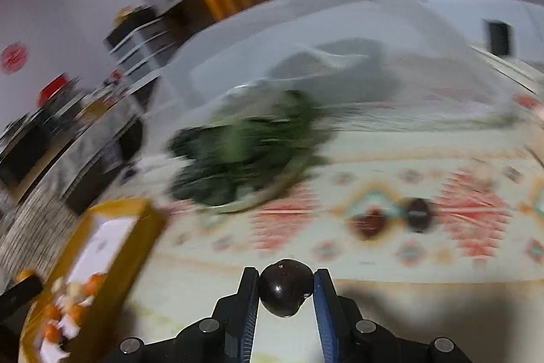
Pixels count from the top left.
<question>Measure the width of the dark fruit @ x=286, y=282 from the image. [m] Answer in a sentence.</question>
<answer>Edge to edge, the dark fruit @ x=286, y=282 spans 0.02 m.</answer>
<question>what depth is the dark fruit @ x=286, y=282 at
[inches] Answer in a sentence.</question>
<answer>The dark fruit @ x=286, y=282 lies at roughly 4 in from the camera.</answer>
